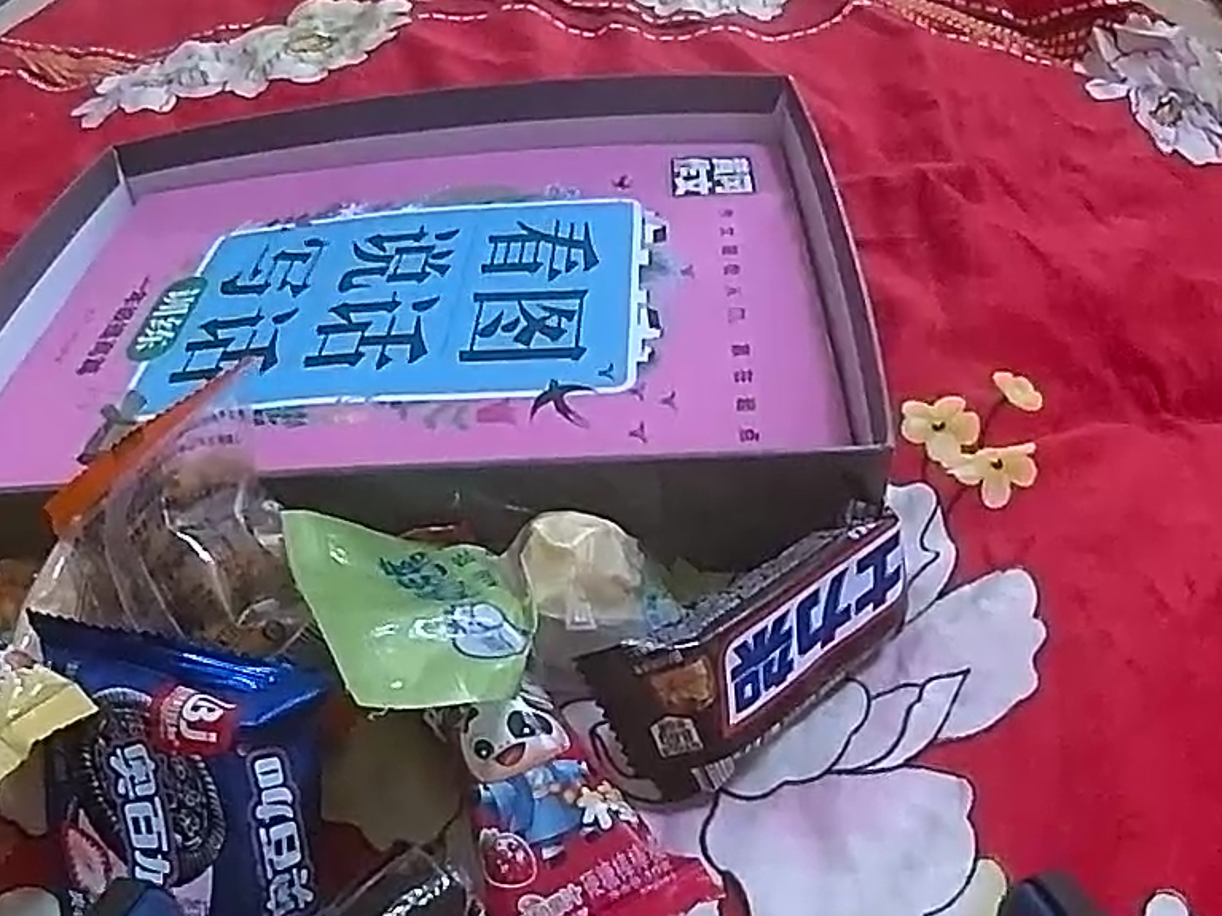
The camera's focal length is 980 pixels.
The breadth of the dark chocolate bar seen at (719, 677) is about 30 millimetres.
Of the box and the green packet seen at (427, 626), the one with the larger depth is the box.
